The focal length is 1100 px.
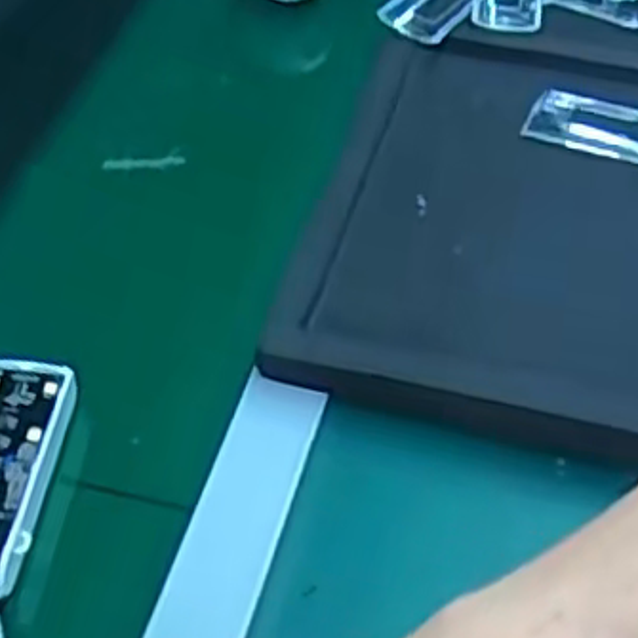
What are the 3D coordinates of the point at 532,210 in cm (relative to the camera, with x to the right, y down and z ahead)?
(11.8, -6.0, 60.0)

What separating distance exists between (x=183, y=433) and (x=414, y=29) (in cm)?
30.3

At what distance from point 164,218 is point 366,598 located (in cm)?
27.2

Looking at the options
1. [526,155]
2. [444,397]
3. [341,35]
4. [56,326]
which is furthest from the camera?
[341,35]

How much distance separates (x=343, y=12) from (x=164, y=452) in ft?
1.113

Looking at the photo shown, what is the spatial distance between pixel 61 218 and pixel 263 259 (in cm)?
12.6

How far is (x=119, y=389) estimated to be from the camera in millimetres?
723

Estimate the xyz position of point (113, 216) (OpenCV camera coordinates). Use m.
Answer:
(-0.126, -0.064, 0.683)

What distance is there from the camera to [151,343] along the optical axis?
0.714 meters

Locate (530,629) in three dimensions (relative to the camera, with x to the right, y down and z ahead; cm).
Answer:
(5.8, 8.4, 31.1)

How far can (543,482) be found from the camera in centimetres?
52.2

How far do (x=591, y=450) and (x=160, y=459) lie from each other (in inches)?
12.81

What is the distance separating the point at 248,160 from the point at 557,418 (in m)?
0.285

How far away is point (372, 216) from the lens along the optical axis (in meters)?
0.610

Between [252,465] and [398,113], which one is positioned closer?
[252,465]

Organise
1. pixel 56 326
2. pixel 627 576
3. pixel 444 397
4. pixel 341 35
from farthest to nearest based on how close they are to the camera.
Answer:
1. pixel 341 35
2. pixel 56 326
3. pixel 444 397
4. pixel 627 576

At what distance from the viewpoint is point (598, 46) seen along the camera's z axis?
2.247 ft

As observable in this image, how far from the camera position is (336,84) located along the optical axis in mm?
793

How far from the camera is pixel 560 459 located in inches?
20.37

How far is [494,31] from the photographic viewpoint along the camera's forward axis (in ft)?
2.260

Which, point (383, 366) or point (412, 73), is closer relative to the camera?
point (383, 366)

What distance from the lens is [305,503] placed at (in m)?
0.536

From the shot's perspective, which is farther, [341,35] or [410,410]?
[341,35]
